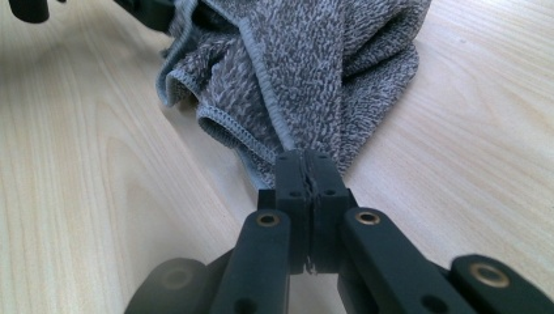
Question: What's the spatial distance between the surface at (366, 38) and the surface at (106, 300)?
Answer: 6.8 in

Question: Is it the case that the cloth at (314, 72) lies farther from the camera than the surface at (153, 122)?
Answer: nope

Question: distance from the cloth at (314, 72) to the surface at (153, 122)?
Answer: 4.3 in

